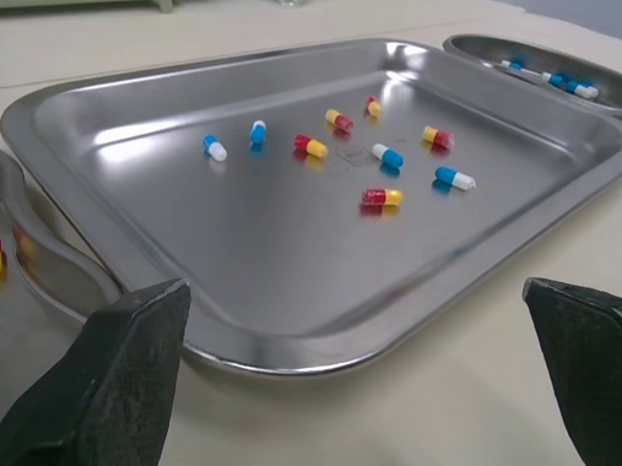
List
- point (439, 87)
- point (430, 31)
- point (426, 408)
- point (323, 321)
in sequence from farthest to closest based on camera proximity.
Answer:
point (430, 31) → point (439, 87) → point (323, 321) → point (426, 408)

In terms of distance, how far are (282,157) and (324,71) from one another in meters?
0.115

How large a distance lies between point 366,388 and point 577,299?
7.6 centimetres

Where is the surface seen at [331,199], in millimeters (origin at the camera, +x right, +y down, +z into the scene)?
(10, -16, 228)

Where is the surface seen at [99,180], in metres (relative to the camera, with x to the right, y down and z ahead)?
(-0.092, -0.023, 0.214)

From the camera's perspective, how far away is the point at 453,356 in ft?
0.519

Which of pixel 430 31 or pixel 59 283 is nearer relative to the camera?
pixel 59 283

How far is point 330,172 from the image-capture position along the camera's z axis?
248mm

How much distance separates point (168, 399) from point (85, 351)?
26mm

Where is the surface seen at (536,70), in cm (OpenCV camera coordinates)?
(20.2, -14.5, 43.0)

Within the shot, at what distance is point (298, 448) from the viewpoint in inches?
4.95

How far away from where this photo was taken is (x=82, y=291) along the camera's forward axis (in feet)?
0.457

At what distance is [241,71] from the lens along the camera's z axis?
296mm

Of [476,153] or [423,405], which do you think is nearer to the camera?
[423,405]

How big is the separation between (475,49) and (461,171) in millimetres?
223

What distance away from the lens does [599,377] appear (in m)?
0.076

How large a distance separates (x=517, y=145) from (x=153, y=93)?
8.64 inches

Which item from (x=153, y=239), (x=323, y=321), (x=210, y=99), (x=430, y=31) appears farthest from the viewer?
(x=430, y=31)

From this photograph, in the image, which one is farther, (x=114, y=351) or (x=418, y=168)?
(x=418, y=168)

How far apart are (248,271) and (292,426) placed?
0.064 metres

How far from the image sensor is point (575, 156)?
0.295 metres

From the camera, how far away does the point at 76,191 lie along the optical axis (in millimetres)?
174

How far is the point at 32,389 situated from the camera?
0.061 meters
